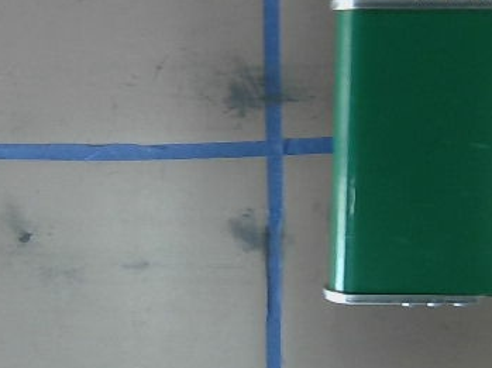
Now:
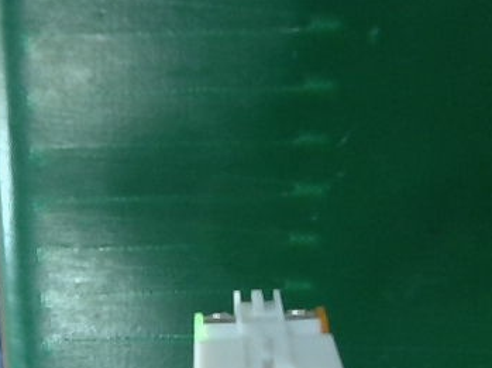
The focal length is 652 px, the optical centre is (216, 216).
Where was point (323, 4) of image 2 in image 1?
out of view
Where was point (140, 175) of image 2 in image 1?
[419, 157]
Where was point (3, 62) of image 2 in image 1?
[352, 101]
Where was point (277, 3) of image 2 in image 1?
out of view
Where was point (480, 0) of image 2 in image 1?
out of view
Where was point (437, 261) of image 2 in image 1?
out of view
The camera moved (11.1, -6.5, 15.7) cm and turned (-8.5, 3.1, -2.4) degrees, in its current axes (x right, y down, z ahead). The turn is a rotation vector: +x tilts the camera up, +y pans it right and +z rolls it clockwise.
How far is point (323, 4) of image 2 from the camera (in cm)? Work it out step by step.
Same point in image 1: out of view, so can't triangulate
Depth by eye ≈ 16.4 cm
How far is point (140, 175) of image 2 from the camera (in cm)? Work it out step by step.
Same point in image 1: (419, 157)
Lens distortion: small
With the camera's turn undone = (419, 157) rotated by (8.5, -3.1, 2.4) degrees = (390, 67)
Disparity in x = 390 − 140 = 250 px
Pixels from centre = 390 − 216 = 174 px
Depth = (focal length × move right − pixels from centre × move ahead) ÷ disparity = (652 × 11.1 − 174 × 15.7) ÷ 250 = (7237.2 − 2731.8) ÷ 250 = 4505.4 ÷ 250 = 18.0 cm
